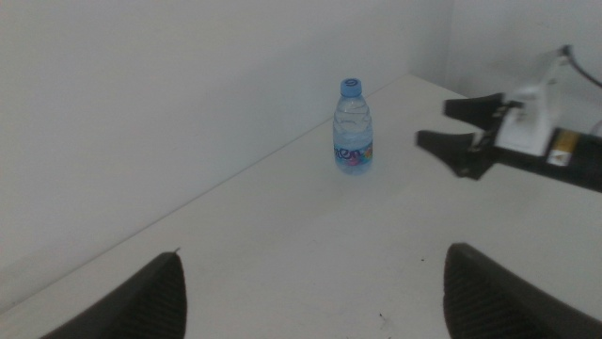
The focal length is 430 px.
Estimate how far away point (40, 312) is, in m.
0.61
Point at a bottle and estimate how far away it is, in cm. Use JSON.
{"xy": [352, 122], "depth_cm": 64.9}
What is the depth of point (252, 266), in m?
0.62
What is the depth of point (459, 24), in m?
0.93
